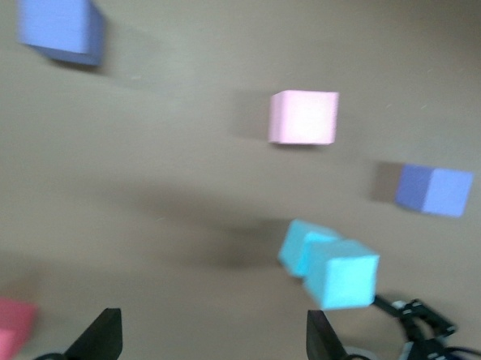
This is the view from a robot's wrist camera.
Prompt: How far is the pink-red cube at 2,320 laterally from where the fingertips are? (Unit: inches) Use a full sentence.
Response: The horizontal offset in the image from the tool tip to the pink-red cube at 2,320 is 10.4 inches to the left.

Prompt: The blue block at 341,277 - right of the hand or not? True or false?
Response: True.

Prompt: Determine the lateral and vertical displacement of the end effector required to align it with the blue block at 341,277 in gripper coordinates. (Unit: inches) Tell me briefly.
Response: It's 4.8 inches to the right and 1.4 inches down.

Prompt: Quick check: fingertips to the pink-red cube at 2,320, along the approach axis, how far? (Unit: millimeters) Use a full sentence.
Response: Ignoring sideways offset, the pink-red cube at 2,320 is ahead of the fingertips along the approach axis by 196 millimeters.

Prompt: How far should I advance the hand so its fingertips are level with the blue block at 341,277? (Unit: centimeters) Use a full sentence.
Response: Along the tool axis, the blue block at 341,277 sits beyond the tool tip by 16.1 centimeters.

